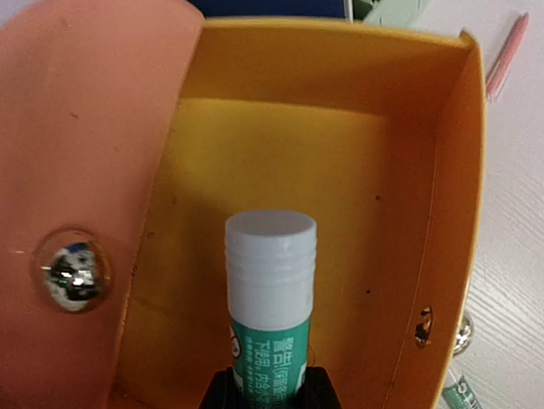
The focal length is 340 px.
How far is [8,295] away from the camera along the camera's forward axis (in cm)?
6.6

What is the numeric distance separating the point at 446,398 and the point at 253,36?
289 millimetres

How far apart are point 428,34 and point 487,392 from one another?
275mm

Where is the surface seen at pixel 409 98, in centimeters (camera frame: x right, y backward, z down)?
(6.7, -15.0, -5.2)

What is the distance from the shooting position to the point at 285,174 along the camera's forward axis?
18.5 centimetres

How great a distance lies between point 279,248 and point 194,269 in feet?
0.44

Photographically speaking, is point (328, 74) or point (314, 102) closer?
point (328, 74)

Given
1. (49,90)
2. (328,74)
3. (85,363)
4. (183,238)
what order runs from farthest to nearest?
1. (183,238)
2. (328,74)
3. (85,363)
4. (49,90)

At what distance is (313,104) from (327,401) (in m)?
0.15

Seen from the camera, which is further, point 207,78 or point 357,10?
point 357,10

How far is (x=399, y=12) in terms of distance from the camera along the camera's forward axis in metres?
0.24

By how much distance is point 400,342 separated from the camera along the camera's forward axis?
0.496ft

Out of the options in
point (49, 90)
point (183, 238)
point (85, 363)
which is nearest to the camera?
point (49, 90)

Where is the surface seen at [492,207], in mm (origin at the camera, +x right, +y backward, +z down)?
(185, -242, 2)

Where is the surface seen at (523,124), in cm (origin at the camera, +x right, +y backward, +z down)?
(22.9, -24.5, -7.4)

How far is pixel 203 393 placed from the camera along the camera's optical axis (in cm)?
17.5

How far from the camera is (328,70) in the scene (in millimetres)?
147

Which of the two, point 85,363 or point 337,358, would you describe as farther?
point 337,358

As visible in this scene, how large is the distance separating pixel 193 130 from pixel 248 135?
0.04m

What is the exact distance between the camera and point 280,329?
0.233ft

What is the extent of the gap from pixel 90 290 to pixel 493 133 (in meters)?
0.31

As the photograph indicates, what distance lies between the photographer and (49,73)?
0.07 meters

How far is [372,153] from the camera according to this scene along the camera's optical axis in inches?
6.88
